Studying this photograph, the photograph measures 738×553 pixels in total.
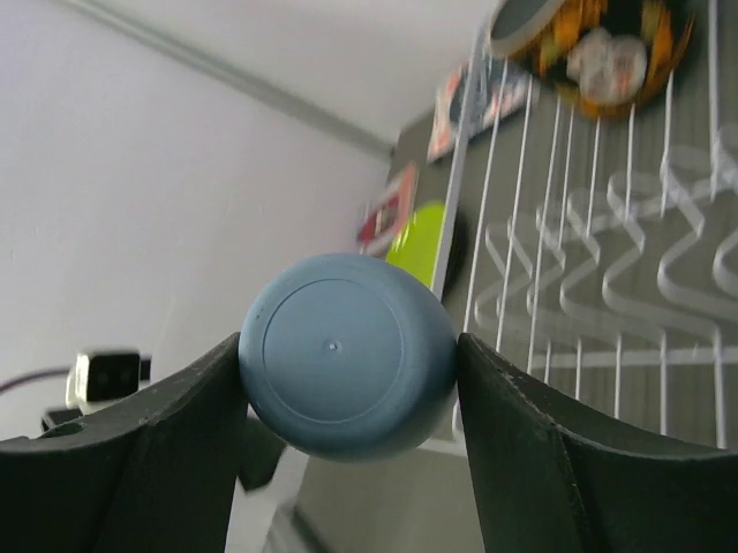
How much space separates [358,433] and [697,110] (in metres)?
0.354

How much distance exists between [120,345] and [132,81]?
0.448 metres

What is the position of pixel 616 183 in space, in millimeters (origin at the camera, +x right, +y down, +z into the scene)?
(202, -79, 365)

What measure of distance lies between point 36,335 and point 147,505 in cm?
78.2

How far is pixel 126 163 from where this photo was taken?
0.753 metres

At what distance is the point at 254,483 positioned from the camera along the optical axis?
1.114 feet

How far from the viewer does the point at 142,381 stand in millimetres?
384

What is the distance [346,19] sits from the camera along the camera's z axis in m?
0.641

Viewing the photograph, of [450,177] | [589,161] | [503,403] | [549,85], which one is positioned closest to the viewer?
[503,403]

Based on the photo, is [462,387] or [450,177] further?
[450,177]

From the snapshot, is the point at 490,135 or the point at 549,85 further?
the point at 490,135

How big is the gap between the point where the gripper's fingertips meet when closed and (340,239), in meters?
0.766

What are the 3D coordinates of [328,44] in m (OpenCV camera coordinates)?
(-0.064, -0.369, 0.702)

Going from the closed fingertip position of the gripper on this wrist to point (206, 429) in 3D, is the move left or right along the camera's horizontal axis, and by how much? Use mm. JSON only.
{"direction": "left", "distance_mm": 31}

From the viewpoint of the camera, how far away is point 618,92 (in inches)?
13.49

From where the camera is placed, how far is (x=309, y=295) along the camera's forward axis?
12.0cm

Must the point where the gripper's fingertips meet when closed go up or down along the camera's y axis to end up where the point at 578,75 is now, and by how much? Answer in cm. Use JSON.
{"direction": "up", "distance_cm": 17.5}

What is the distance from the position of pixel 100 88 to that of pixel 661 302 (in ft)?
2.786

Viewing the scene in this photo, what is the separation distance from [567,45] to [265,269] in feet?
2.088

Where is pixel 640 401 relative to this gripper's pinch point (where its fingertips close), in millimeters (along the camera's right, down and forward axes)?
(183, 60, 145)

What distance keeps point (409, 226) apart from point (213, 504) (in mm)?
556

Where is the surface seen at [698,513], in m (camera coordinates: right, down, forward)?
(0.034, 0.024, 0.046)

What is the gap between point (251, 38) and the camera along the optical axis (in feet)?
2.416

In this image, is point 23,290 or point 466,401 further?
point 23,290

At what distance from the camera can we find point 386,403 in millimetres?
111

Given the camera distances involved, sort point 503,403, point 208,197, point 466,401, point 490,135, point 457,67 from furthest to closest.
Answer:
point 208,197
point 457,67
point 490,135
point 466,401
point 503,403

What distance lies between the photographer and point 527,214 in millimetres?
457
